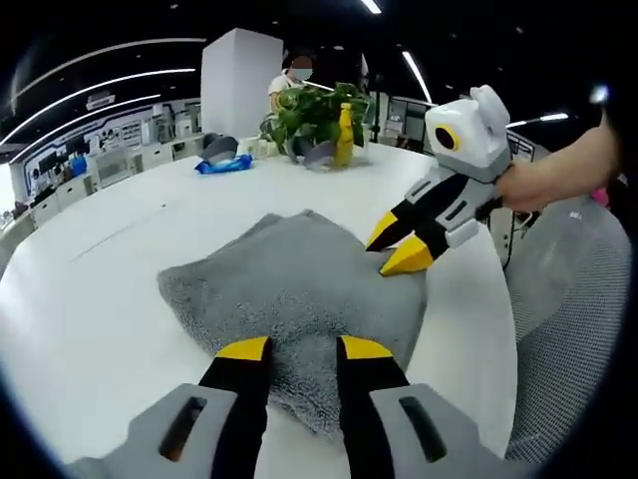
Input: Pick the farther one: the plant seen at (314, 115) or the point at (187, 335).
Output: the plant seen at (314, 115)
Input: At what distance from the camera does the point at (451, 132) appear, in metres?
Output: 0.130 m
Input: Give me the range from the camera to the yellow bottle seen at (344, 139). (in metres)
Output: 0.585 m
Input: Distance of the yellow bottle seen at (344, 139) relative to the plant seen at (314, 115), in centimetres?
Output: 12.1 cm
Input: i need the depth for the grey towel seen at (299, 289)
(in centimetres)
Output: 16.4 cm
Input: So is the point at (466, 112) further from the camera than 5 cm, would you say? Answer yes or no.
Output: yes
